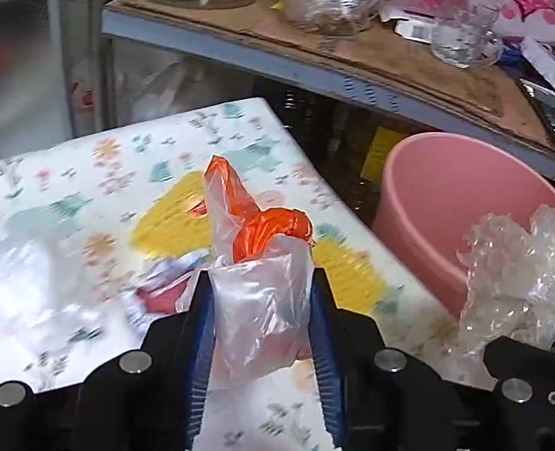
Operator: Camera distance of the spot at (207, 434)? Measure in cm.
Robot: 19.7 centimetres.
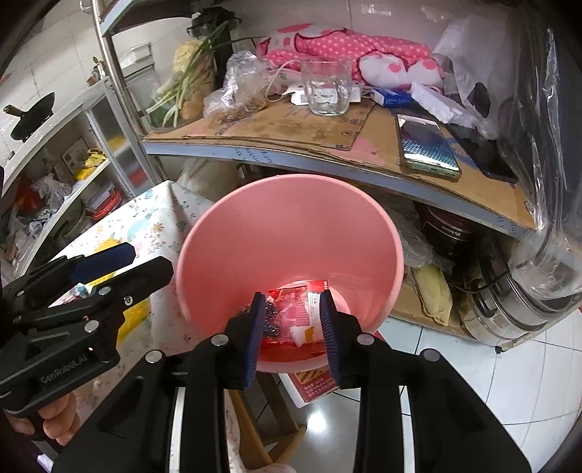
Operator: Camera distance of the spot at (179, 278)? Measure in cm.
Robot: 19.6 centimetres.
